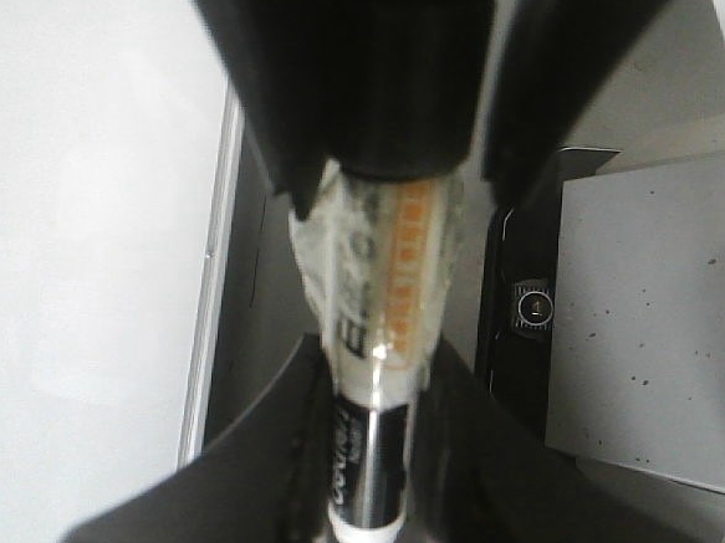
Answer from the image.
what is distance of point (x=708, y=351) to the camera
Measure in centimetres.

The z-distance from the camera to point (x=708, y=351) is 54.2 cm.

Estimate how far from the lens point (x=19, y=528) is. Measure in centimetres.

The depth of point (x=19, y=528) is 32.8 cm.

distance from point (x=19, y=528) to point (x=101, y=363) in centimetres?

Point (x=19, y=528) and point (x=101, y=363) are 9.0 cm apart.

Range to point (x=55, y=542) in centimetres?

Looking through the camera, point (x=55, y=542) is about 34.4 cm away.

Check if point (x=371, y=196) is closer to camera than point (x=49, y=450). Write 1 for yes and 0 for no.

1

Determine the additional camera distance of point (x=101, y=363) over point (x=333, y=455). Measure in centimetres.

The depth gap between point (x=333, y=455) and the farther point (x=101, y=363) is 24.5 cm.

